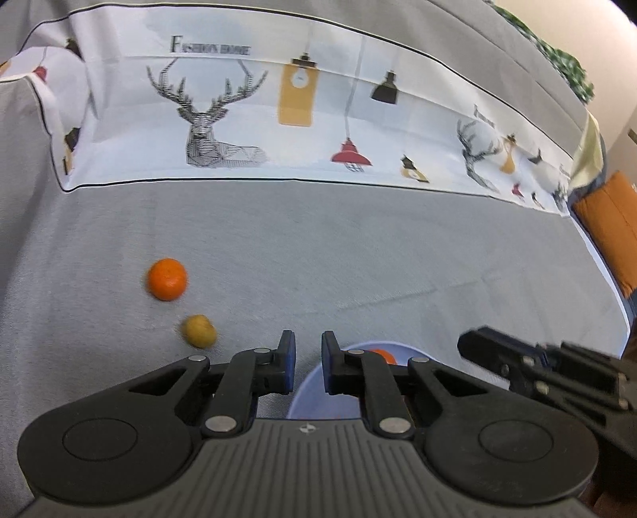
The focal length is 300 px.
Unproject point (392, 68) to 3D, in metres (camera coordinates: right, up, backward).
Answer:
(0.154, 0.367, -0.448)

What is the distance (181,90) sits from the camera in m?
0.37

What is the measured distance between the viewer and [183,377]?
80 millimetres

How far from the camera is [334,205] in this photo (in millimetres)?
417

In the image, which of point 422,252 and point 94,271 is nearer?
point 94,271

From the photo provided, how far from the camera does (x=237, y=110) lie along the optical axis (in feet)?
1.40

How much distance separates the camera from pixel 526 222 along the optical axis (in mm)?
633

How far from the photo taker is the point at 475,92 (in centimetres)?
51.5

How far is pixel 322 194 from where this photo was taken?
0.42 meters

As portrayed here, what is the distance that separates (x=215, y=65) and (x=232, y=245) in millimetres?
302

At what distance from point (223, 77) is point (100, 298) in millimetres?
371

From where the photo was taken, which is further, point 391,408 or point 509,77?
point 509,77

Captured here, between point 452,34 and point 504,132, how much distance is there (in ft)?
1.07

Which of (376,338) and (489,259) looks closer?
(376,338)

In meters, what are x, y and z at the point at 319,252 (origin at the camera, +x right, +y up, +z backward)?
(0.011, 0.015, -0.356)

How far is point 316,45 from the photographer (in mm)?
395

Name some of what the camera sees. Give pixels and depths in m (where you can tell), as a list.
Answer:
- small yellow-brown fruit [199,331]: 0.232 m
- orange cushion [609,235]
- orange mandarin [167,279]: 0.245 m
- printed deer-and-lamp cloth band [279,120]
- pale blue plate [319,393]

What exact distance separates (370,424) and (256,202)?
345mm
